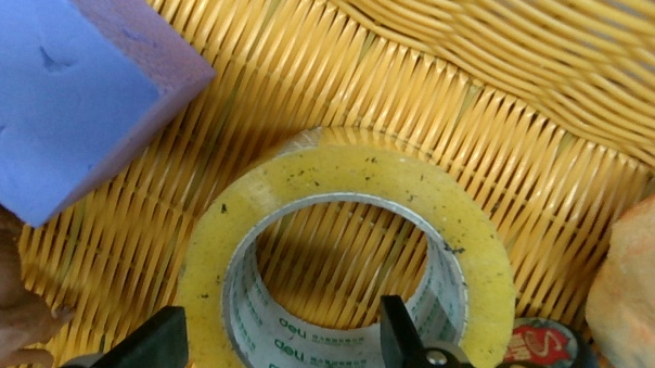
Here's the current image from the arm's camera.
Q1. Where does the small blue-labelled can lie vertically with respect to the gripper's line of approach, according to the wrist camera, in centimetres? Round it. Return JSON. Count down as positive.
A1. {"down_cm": 1}

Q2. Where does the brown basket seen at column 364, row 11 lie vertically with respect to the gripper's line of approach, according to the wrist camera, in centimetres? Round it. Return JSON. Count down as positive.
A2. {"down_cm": -11}

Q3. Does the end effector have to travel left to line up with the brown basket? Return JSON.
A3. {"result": false}

